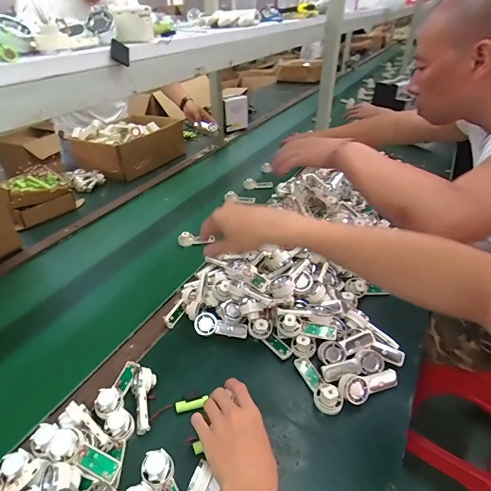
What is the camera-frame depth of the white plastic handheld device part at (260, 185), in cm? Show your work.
Edge pixels: (243, 184), (273, 184)
Physical size across the line of sight ~ 9.9 cm
Apparent size = 273 - 243 = 30 px
Focal length ~ 340 px
Depth = focal length * physical size / apparent size = 340 * 9.9 / 30 = 112.2 cm
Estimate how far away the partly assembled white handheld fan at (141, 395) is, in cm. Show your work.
Edge pixels: (147, 367), (137, 435)
Physical size across the line of sight ~ 10.1 cm
Apparent size = sqrt((147 - 137)**2 + (435 - 367)**2) = 69 px
Depth = focal length * physical size / apparent size = 340 * 10.1 / 69 = 49.8 cm
